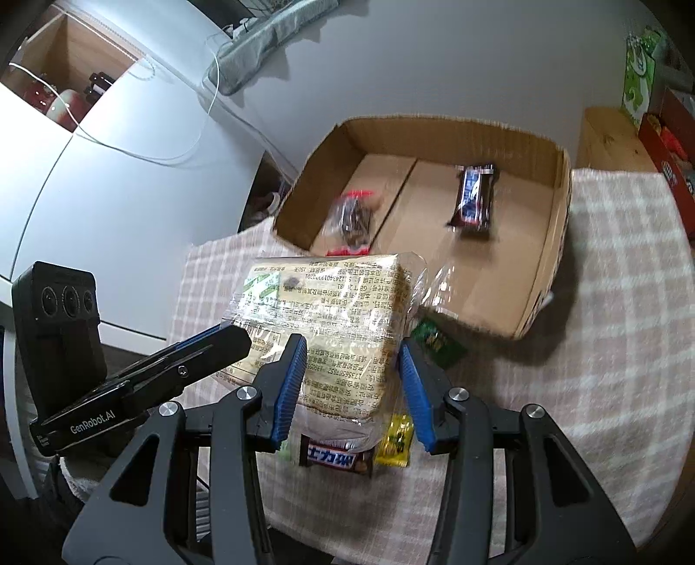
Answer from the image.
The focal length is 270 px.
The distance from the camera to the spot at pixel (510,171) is 21.4 cm.
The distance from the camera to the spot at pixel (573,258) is 17.2 cm.
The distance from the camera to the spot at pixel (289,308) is 13.7 cm.
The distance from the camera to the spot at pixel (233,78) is 49.7 cm.
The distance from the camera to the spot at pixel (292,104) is 60.0 cm.
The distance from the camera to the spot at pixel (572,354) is 15.1 cm.
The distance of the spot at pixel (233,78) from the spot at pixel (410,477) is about 82.2 cm.
